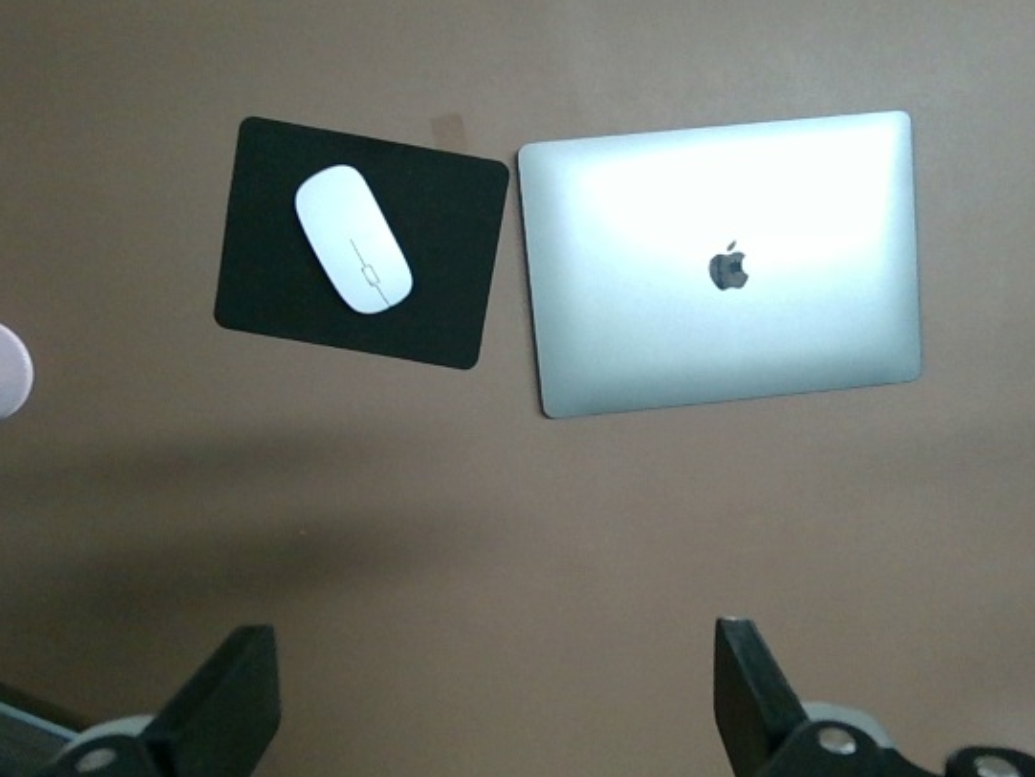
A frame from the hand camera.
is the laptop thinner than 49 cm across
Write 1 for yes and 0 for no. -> 1
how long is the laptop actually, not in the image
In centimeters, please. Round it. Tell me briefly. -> 30 cm.
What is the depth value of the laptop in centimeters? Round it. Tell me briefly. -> Its depth is about 57 cm.
